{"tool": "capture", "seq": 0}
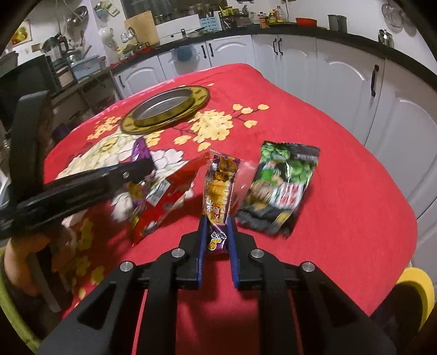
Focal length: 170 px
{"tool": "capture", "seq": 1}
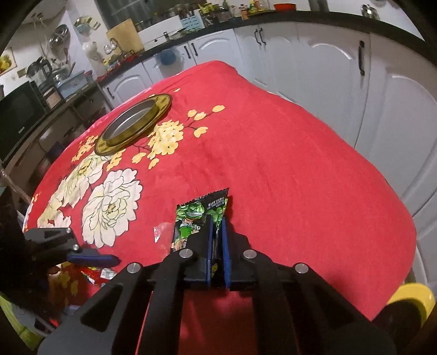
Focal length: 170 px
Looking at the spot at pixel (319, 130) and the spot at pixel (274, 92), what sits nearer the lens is the spot at pixel (319, 130).
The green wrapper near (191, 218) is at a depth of five inches.
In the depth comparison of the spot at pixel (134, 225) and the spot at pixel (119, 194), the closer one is the spot at pixel (134, 225).
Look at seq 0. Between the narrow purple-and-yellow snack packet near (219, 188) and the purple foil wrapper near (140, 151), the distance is four inches.
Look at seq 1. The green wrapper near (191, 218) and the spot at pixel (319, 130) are six inches apart.
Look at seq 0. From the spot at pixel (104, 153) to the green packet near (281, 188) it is eleven inches.
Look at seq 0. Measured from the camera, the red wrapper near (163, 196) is five inches away.
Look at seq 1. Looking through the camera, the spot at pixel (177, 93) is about thirteen inches away.
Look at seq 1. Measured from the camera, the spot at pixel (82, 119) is forty-five inches away.
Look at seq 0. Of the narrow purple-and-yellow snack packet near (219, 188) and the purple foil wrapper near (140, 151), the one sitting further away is the purple foil wrapper.
